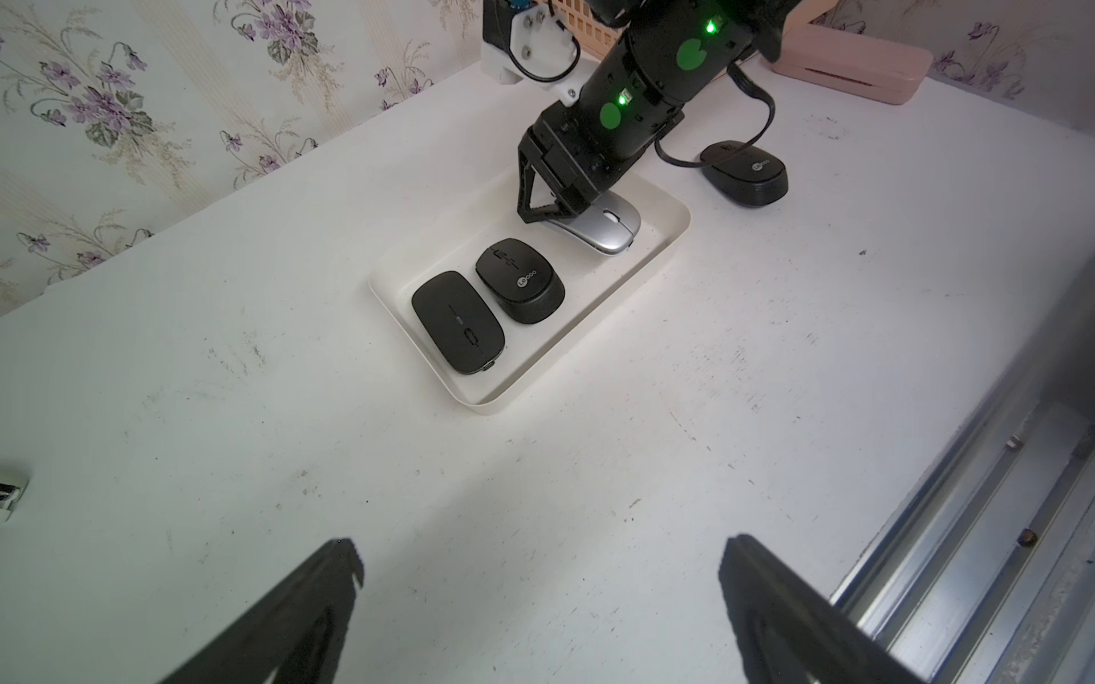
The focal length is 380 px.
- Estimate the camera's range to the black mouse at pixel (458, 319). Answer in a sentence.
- Relative to the camera, the black mouse at pixel (458, 319) sits at a depth of 0.344 m.
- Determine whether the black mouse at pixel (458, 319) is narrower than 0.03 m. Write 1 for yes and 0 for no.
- 0
